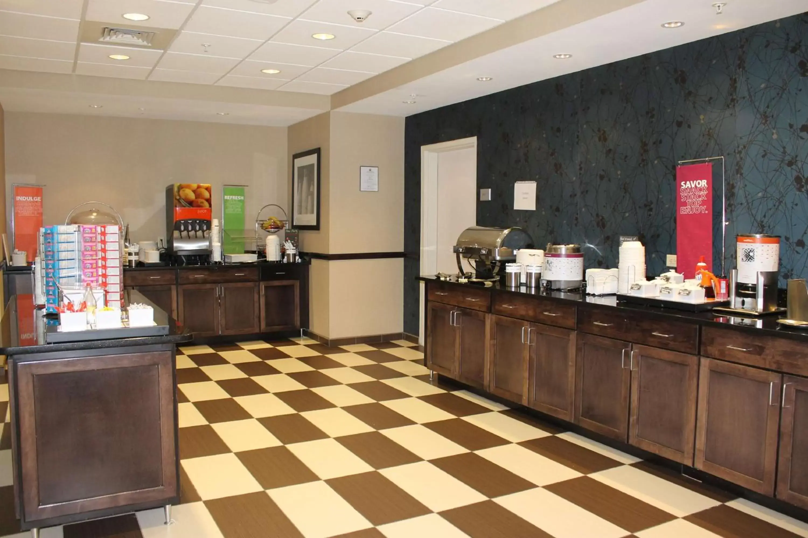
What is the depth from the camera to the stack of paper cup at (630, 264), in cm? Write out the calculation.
Opposite edges: (628, 240), (627, 293)
True size parallel to the image plane ~ 33.1 cm
Size in pixels = sqrt((628 - 627)**2 + (293 - 240)**2) = 53 px
Focal length ~ 660 px
Depth = focal length * true size / size in pixels = 660 * 33.1 / 53 = 412.2 cm
